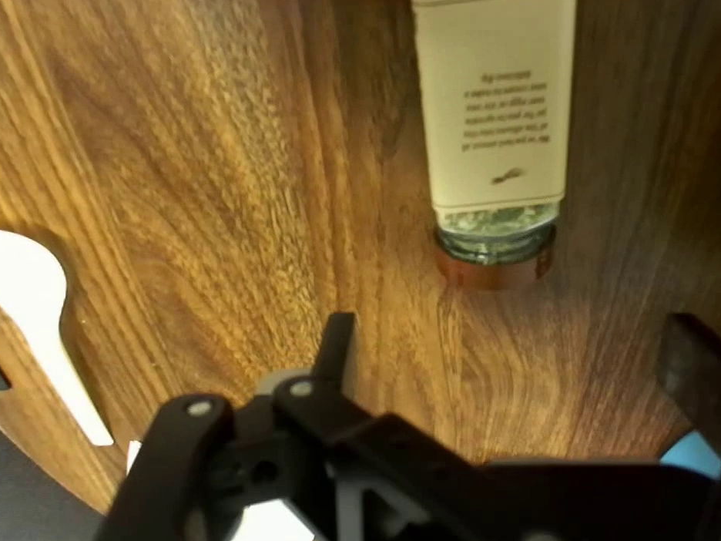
How far apart are the jar at (497,108) and pixel (547,448) in real space, point to point (centimetres)?
around 23.3 centimetres
How far is the jar at (497,108) from where the picture was taken (centimetres)?
around 15.7 centimetres
For this image, determine the depth of pixel (547,448). (in centimetres)
around 32.1 centimetres
Given pixel (133,243) and pixel (685,361), return the one farther from the camera.
pixel (133,243)
What's the z-distance of pixel (93,122) from the camera (centimetres)?
around 21.0 centimetres
How much distance lies between pixel (685,361) and pixel (93,122), point to point (centimetres)?
around 20.7 centimetres
Of pixel (545,527) and pixel (345,178), which sits deeper in the scene?
pixel (345,178)
Give me the depth of pixel (111,304). (in centimetres)
around 26.3 centimetres
